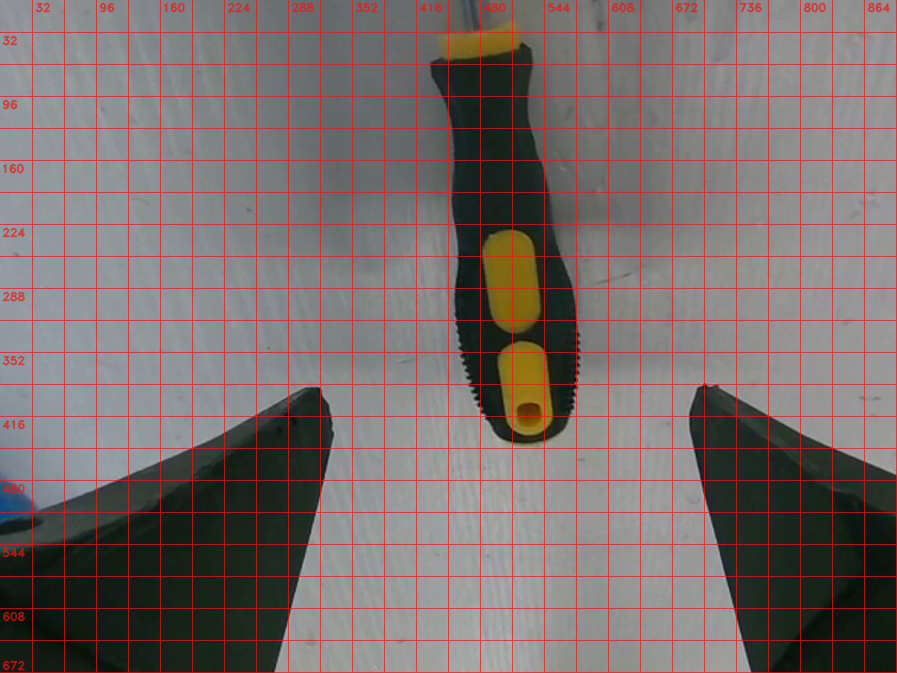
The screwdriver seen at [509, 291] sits one inch from the gripper's fingertips.
